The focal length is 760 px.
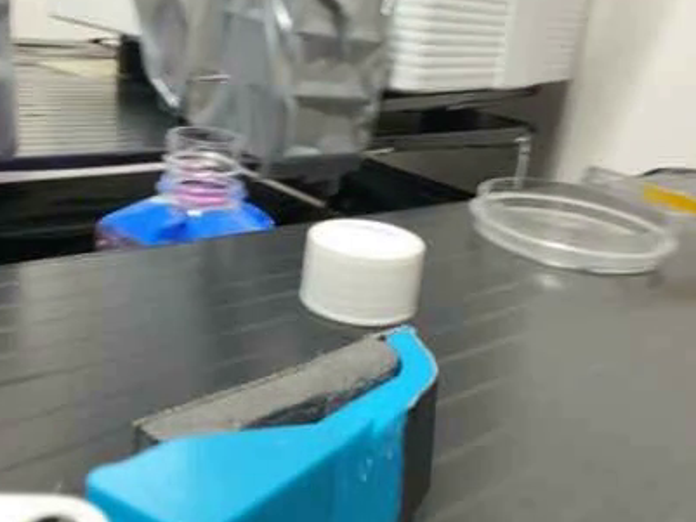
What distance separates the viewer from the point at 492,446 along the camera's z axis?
0.643 feet

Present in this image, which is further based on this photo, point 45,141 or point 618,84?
point 618,84

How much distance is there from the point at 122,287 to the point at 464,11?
35.5 centimetres

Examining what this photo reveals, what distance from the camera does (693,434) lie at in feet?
0.711

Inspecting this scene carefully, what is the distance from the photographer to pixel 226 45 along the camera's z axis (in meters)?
0.461

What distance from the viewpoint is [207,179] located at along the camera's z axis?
1.128 feet

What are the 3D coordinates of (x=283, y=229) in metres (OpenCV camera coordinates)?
(-0.029, -0.014, 0.340)

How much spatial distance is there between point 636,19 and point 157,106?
0.456 m

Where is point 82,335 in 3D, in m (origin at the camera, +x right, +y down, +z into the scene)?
(-0.079, 0.022, 0.225)

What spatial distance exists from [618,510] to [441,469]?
4.1cm

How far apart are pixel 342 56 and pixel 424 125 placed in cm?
18.0

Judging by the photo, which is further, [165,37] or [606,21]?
[606,21]

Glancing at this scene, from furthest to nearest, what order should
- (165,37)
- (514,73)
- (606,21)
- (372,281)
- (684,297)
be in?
1. (606,21)
2. (514,73)
3. (165,37)
4. (684,297)
5. (372,281)

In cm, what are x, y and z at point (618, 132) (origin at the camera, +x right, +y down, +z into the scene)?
(26.6, -12.7, 75.7)

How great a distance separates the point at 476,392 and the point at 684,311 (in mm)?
131

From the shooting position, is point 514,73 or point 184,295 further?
point 514,73

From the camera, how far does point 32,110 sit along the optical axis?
0.506 metres

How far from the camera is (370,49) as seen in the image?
47.5 centimetres

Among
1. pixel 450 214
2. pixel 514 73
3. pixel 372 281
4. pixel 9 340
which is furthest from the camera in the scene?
pixel 514 73

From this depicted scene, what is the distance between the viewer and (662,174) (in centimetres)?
57.7

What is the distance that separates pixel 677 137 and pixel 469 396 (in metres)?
0.590

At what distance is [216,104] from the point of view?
47.5 cm

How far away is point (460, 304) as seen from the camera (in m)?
0.285
